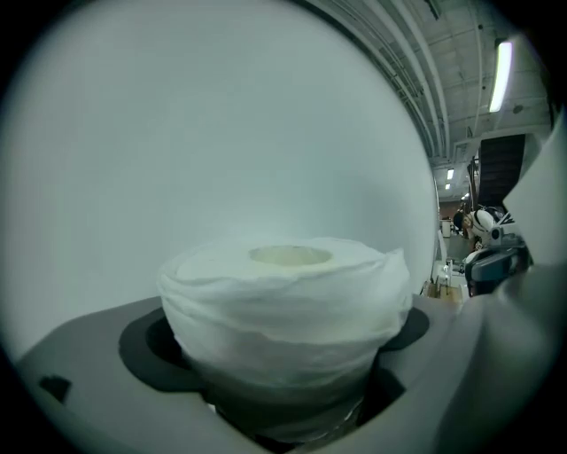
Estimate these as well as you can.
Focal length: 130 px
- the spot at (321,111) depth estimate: 138mm.
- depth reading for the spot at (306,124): 126mm.
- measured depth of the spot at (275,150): 110mm.
